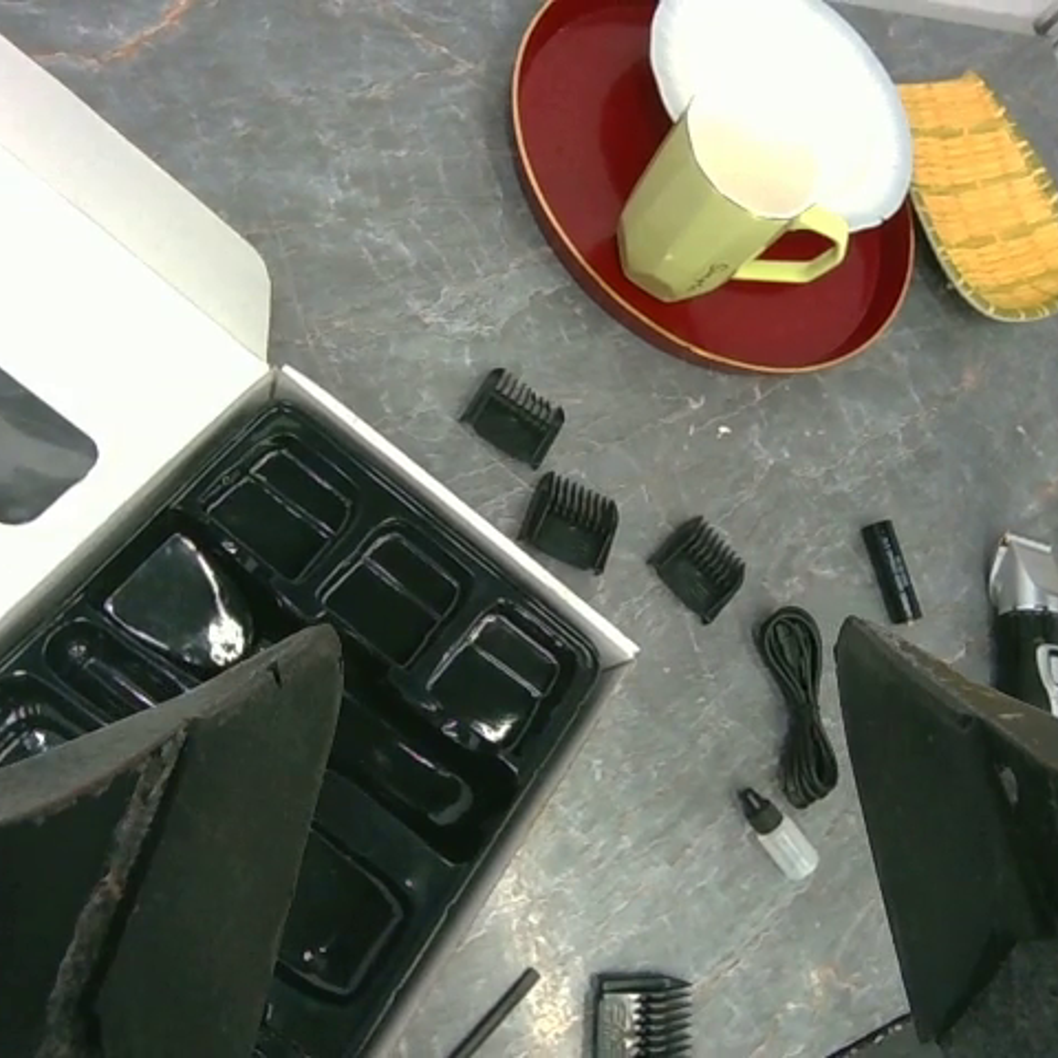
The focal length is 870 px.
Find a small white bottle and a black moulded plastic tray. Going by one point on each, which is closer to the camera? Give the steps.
Small white bottle: pixel (783, 838), depth ≈ 46.0 cm
Black moulded plastic tray: pixel (468, 682), depth ≈ 38.4 cm
Compare the depths: 38.4 < 46.0
Answer: black moulded plastic tray
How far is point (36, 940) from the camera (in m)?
0.068
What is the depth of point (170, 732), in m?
0.094
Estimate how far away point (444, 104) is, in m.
0.514
